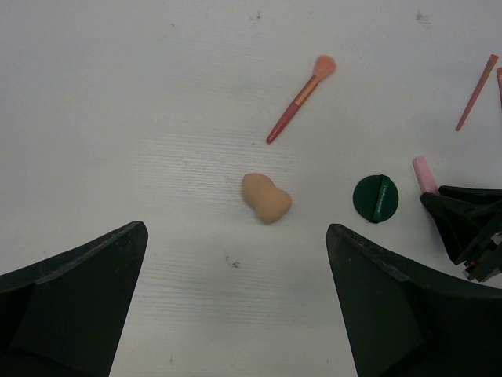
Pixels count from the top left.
What's the depth of the pink powder brush at (x=325, y=67) in this frame (mm)?
About 336 millimeters from the camera.
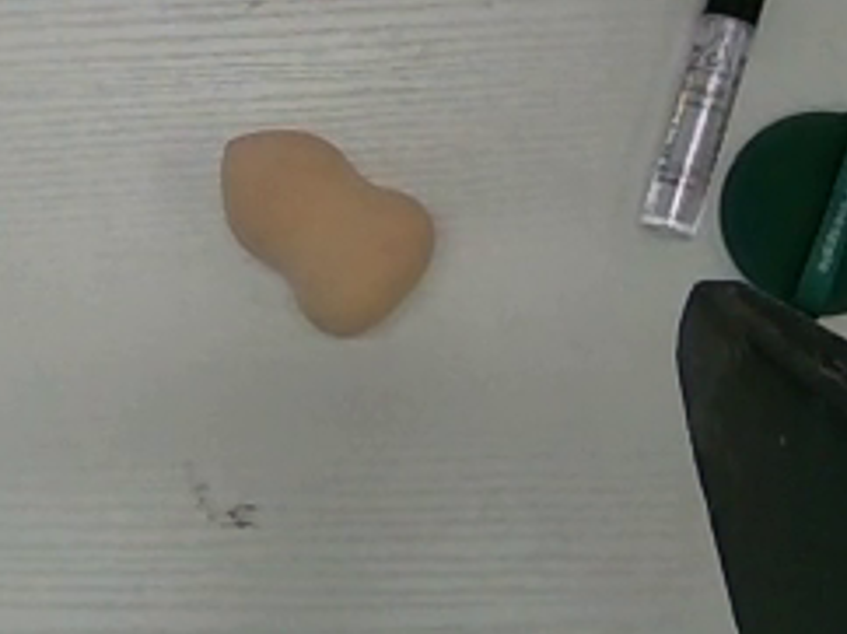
What's the depth of the beige sponge at (x=337, y=236) in this frame (mm)?
About 318 millimeters from the camera.
